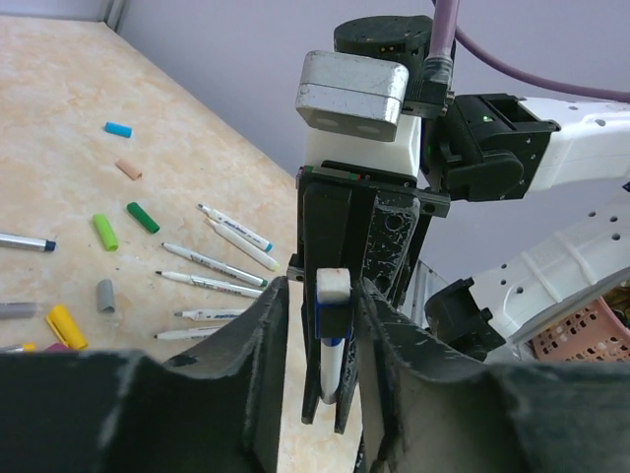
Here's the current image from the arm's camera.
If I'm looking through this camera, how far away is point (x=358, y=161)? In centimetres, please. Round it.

Around 19 centimetres.

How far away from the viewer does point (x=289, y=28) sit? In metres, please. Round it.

Point (x=289, y=28) sits about 0.66 metres away.

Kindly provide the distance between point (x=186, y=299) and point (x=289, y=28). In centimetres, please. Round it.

Roughly 51 centimetres in a straight line.

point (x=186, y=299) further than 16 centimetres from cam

Yes.

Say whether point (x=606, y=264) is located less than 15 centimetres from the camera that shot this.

No.

